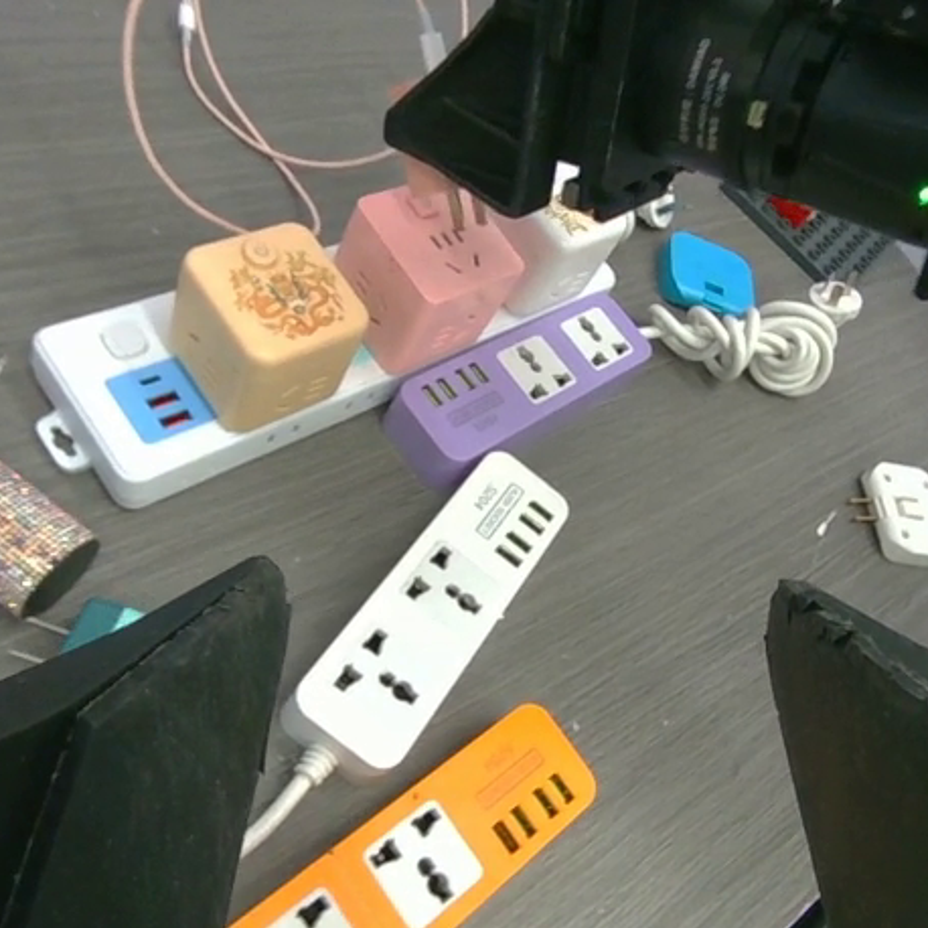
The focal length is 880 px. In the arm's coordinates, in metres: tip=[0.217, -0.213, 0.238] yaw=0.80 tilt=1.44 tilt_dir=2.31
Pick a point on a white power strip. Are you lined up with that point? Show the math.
White power strip: pixel (381, 679)
Where the gripper would land if lowered straight down: (273, 830)
Offset right in the image ≈ 0.030 m
Offset up in the image ≈ 0.055 m
Image right, in the arm's axes = (cos(yaw), sin(yaw)) = (cos(0.80), sin(0.80)) = (0.697, 0.717)
Image up, in the arm's axes = (-sin(yaw), cos(yaw)) = (-0.717, 0.697)
Move = offset right · image right + offset up · image up = 0.030 · (0.697, 0.717) + 0.055 · (-0.717, 0.697) = (-0.019, 0.060) m
Target = tip + move = (0.217, -0.213) + (-0.019, 0.060) = (0.198, -0.153) m
Length of the move = √((-0.019)² + 0.060²) = 0.063 m
Lined up (within 0.02 m)? 0.063 ≥ 0.02, so no
